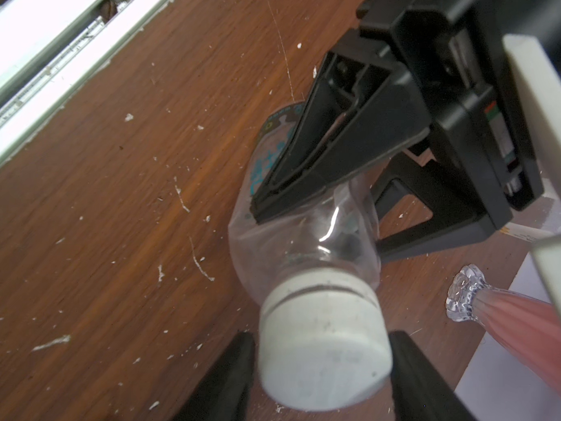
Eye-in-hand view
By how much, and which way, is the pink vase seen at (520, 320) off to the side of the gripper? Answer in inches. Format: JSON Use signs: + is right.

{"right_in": 10.8}

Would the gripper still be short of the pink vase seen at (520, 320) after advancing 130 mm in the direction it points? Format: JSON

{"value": true}

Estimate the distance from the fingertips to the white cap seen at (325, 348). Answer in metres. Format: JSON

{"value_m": 0.021}

